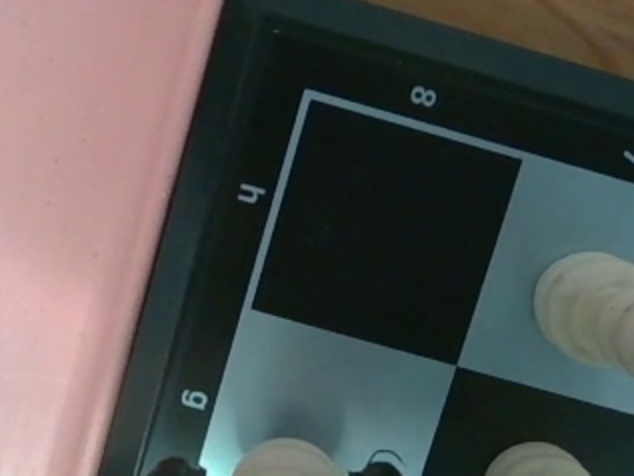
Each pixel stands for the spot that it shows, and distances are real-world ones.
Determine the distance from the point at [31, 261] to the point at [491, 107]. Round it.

I'd say 8 cm.

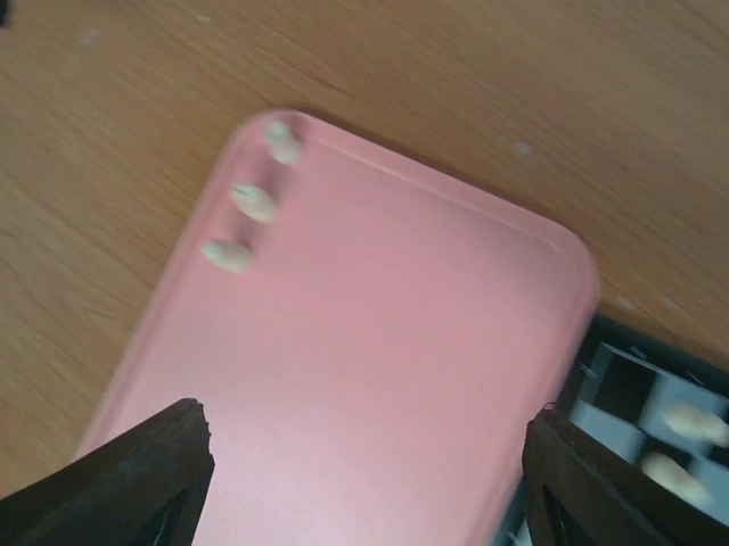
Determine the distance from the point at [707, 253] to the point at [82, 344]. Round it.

I'd say 37 cm.

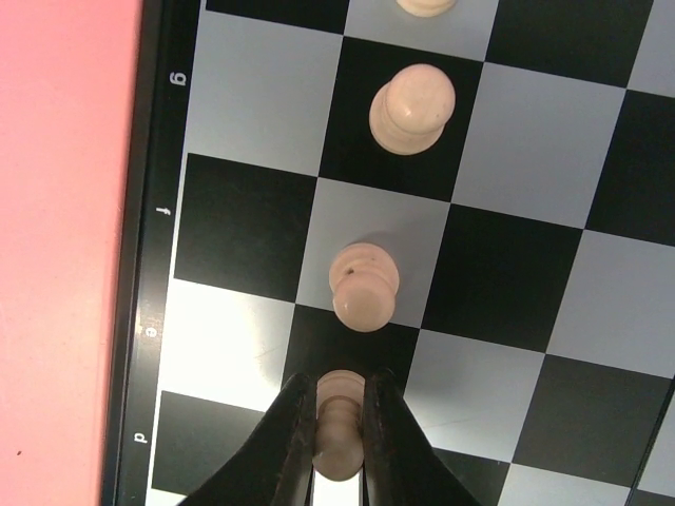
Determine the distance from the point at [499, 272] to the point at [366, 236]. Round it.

I'd say 3 cm.

